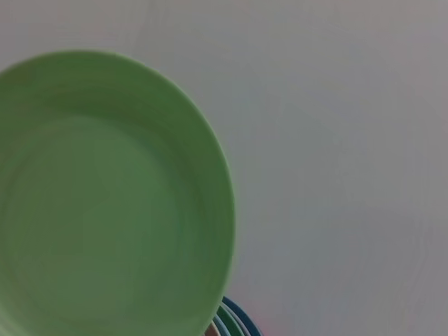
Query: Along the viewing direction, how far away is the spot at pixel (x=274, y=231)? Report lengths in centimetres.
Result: About 52.9 centimetres from the camera.
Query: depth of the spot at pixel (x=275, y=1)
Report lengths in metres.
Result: Somewhere near 0.585 metres.
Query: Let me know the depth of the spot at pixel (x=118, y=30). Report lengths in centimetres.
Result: It's about 59.2 centimetres away.
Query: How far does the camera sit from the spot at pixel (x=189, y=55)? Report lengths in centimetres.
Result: Maybe 59.3 centimetres.
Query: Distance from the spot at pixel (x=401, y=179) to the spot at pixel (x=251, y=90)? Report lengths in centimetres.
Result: They're about 17.6 centimetres apart.
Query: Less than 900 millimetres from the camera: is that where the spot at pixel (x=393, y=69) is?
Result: Yes.
